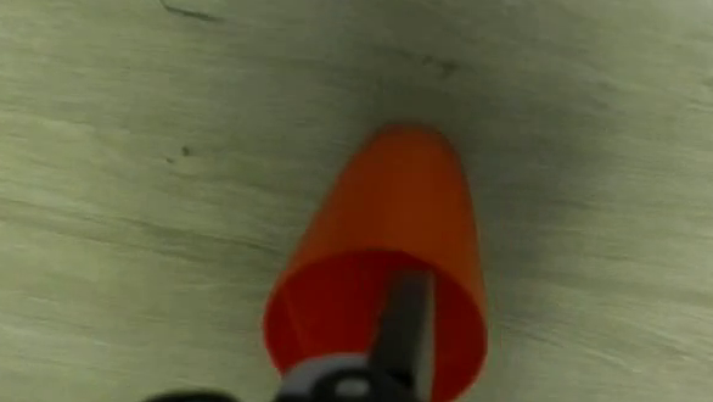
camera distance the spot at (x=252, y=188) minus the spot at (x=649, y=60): 6 centimeters.
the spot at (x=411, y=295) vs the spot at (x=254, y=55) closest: The spot at (x=411, y=295).
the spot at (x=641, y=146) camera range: 42 centimeters.
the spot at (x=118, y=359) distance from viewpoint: 53 centimeters.
